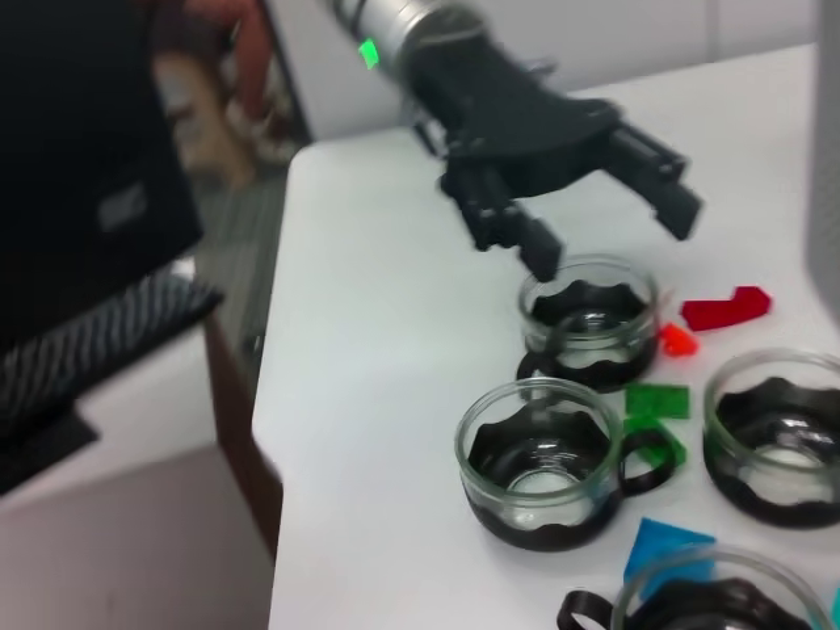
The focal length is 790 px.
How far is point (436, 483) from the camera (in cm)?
41.1
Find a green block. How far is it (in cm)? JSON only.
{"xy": [658, 400], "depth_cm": 42.1}
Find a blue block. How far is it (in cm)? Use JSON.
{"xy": [658, 538], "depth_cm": 35.5}
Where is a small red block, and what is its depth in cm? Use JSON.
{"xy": [677, 341], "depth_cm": 44.9}
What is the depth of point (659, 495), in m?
0.382
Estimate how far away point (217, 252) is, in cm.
188.7
